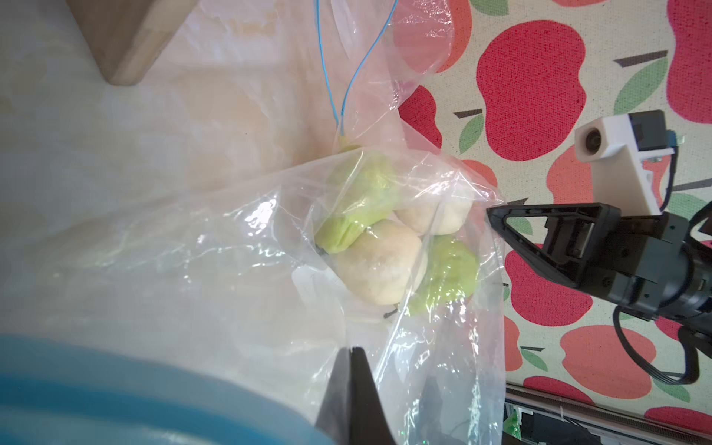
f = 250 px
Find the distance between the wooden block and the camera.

The depth is 108 mm.

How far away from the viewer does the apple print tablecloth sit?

It's roughly 398 mm from the lens.

